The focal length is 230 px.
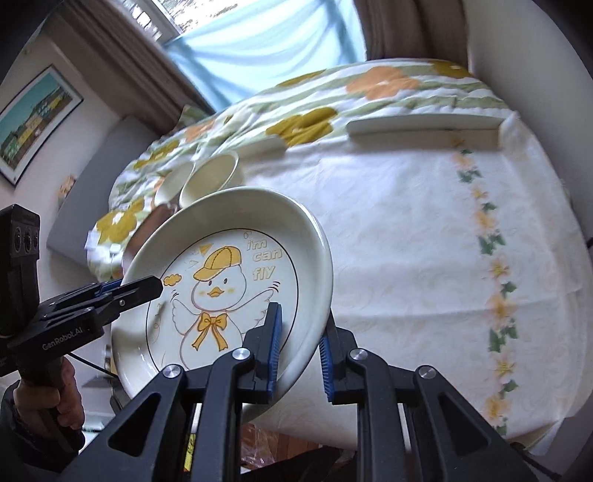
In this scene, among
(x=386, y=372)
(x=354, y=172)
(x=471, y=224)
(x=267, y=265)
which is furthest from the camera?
(x=354, y=172)

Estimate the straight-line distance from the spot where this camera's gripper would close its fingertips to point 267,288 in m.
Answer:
0.025

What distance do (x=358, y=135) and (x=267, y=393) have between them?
0.353m

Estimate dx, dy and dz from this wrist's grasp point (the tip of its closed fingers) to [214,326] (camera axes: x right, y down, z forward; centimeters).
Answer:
(-5.4, 1.0, 0.3)

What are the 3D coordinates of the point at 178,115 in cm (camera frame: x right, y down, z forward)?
(-86.1, -99.6, 126.4)

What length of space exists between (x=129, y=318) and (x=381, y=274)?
233mm

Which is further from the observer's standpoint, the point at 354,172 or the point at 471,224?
the point at 354,172

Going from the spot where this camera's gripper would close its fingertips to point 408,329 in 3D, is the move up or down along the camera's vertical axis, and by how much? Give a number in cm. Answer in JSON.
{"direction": "down", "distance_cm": 3.2}

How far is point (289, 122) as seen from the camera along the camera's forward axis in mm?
735

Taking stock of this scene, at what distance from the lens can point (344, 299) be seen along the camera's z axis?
8.66 inches

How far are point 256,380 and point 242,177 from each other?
12.59 inches

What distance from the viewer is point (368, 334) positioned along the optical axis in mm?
193

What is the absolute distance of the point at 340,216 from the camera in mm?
268

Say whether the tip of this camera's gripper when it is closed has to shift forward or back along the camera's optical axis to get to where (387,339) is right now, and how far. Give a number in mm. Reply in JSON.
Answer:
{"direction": "forward", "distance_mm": 55}

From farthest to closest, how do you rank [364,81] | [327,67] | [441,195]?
1. [327,67]
2. [364,81]
3. [441,195]

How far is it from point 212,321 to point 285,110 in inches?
36.58

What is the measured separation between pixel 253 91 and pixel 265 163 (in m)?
1.301

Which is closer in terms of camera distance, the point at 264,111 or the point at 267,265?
the point at 267,265

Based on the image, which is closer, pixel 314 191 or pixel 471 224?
pixel 471 224

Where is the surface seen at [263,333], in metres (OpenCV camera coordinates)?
(-0.014, 0.033, 0.091)

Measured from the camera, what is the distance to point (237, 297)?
0.140 metres

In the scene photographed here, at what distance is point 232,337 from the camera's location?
0.126 metres

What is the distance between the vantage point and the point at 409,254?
8.42 inches

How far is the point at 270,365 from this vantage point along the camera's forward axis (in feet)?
0.243

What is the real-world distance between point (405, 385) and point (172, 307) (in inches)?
6.14

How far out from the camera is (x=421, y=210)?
0.226m

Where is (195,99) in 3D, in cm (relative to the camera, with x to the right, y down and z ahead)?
(-71.8, -108.2, 122.0)
